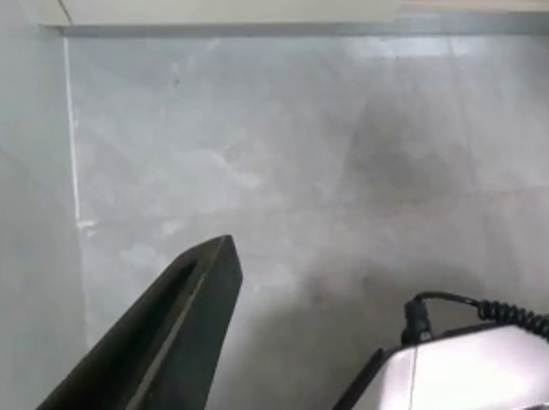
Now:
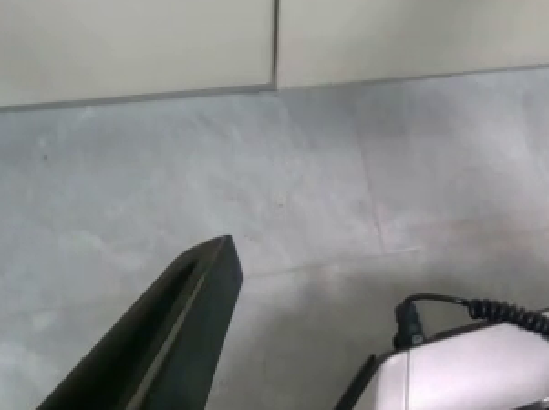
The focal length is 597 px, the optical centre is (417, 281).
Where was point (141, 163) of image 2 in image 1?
[261, 92]
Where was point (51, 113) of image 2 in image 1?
[184, 41]
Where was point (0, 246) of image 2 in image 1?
[136, 158]
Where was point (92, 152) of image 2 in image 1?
[218, 79]
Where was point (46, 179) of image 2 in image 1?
[177, 100]
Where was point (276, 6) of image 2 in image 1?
out of view
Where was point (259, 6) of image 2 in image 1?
out of view
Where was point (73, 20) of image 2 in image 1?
out of view
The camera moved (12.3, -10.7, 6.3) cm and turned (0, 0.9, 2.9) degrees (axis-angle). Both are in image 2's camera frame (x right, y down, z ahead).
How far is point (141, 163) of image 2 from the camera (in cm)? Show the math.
Same point in image 1: (261, 92)
Lens distortion: small
With the camera's turn undone = (261, 92) rotated by (0, -0.9, -2.9) degrees = (242, 100)
Shift in x = 242 - 141 = 101 px
Pixels from centre = 242 - 417 = -175 px
Depth = (focal length * move right - pixels from centre * move ahead) / shift = (597 * 12.3 - (-175) * 6.3) / 101 = (7343.1 - (-1102.5)) / 101 = 8445.6 / 101 = 83.6 cm
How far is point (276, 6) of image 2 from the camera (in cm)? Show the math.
Same point in image 1: out of view, so can't triangulate
Depth by eye ≈ 60.0 cm
